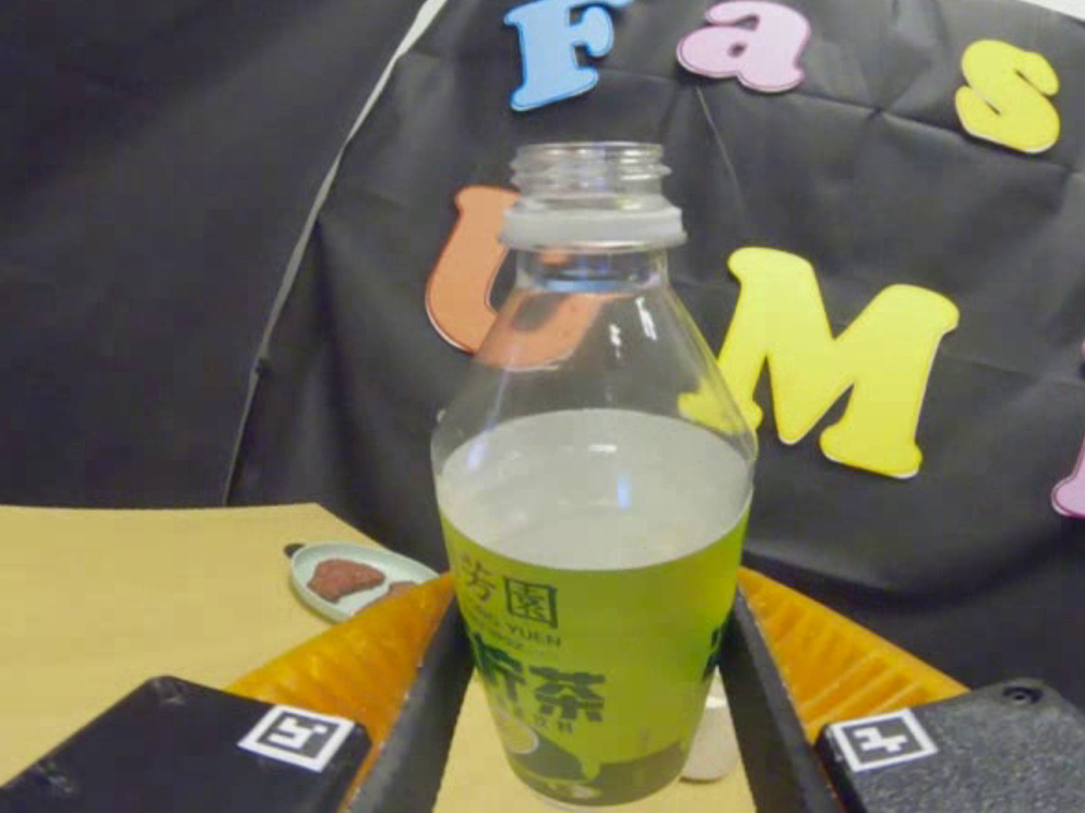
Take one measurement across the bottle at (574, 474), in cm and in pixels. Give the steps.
Actual size ≈ 6.1 cm
Endpoints: (438, 502), (755, 438)
Size in pixels = √((755 − 438)² + (502 − 438)²) = 323 px
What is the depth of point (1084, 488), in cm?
54.6
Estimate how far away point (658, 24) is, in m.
0.94
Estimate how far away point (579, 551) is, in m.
0.09
